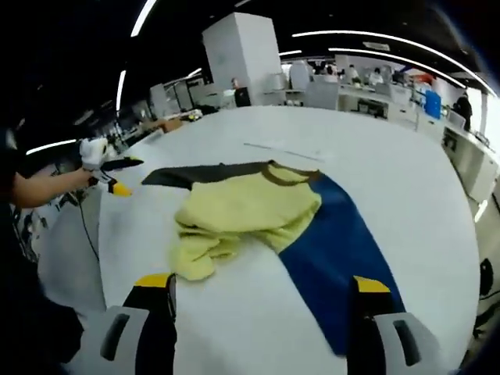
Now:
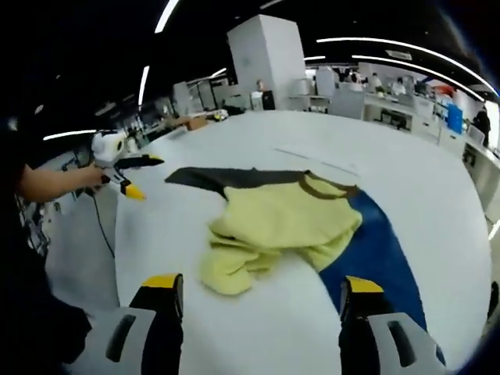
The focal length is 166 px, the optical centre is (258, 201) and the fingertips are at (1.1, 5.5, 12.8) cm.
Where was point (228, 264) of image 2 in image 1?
[192, 251]
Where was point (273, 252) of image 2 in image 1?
[232, 237]
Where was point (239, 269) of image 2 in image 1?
[202, 256]
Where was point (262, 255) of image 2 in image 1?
[222, 240]
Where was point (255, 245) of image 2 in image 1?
[215, 232]
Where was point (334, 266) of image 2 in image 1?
[293, 247]
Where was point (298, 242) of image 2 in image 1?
[255, 226]
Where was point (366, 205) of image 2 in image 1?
[328, 189]
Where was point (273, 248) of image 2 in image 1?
[232, 234]
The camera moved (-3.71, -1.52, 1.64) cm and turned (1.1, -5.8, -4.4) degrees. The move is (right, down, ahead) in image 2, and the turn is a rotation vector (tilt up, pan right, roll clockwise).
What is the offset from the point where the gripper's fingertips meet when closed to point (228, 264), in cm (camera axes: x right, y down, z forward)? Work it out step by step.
In image 1: (192, 251)
Lens distortion: too large to triangulate
Estimated depth ≈ 21.3 cm
Right of the camera ≈ -4.0 cm
Down from the camera ≈ 8.6 cm
From the fingertips = (right, down, depth) − fingertips = (-4.0, 8.6, 21.3) − (1.1, 5.5, 12.8) = (-5.1, 3.1, 8.5) cm
Would the fingertips close on that exact spot? no
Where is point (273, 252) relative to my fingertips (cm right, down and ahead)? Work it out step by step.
In image 1: (232, 237)
Lens distortion: small
Corrected for the turn = (232, 237) rotated by (-1.1, 5.8, 4.4) degrees = (246, 238)
Shift in x = 246 − 273 = -27 px
Pixels from centre = 246 − 258 = -12 px
Depth = (focal length × move right − pixels from centre × move ahead) ÷ shift = (166 × (-3.71) − (-12) × 1.64) ÷ (-27) = (-615.86 − (-19.68)) ÷ (-27) = -596.18 ÷ (-27) = 22.1 cm
Right of the camera ≈ 2.1 cm
Down from the camera ≈ 7.1 cm
From the fingertips = (right, down, depth) − fingertips = (2.1, 7.1, 22.1) − (1.1, 5.5, 12.8) = (1.0, 1.6, 9.3) cm
Would the fingertips close on that exact spot? no
